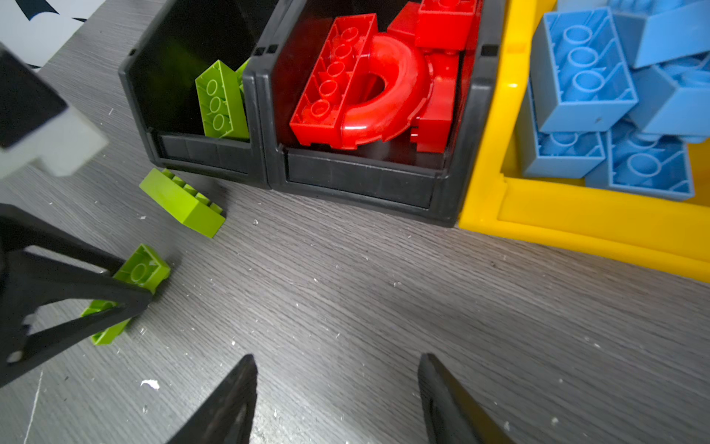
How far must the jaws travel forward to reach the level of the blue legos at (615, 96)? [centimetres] 7.2
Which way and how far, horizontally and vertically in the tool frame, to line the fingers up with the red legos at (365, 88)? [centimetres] right 2.0, up 8.8
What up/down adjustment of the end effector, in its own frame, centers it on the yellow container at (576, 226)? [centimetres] up 3.5
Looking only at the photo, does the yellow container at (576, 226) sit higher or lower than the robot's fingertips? Higher.
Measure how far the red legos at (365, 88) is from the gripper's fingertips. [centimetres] 16.0
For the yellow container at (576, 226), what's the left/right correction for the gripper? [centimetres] right 10.9
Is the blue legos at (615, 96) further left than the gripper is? No.
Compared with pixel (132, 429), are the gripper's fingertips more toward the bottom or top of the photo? Top.
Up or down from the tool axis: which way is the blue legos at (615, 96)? up
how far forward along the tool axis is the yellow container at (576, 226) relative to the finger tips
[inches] 1.5
